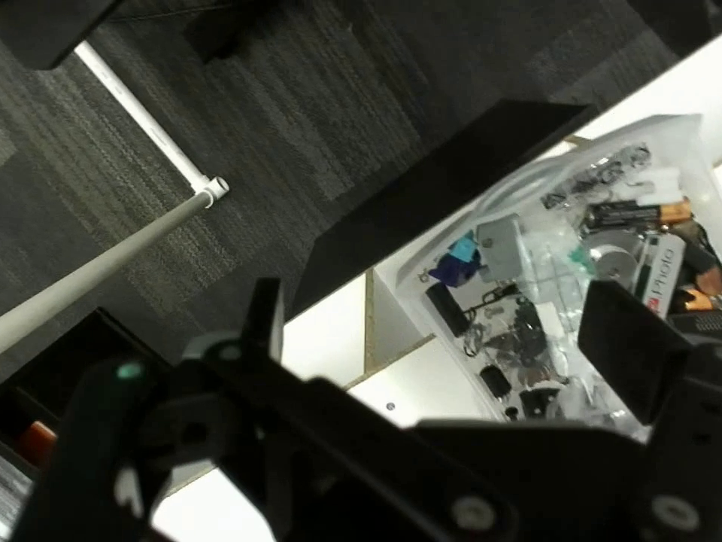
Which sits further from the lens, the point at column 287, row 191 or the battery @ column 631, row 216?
point at column 287, row 191
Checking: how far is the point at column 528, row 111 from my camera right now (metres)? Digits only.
0.908
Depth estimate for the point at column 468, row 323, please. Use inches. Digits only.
13.1
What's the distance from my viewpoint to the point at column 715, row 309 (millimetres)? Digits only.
317
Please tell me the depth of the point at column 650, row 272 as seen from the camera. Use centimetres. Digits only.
30.7
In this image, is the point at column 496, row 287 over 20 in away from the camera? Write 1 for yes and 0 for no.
0
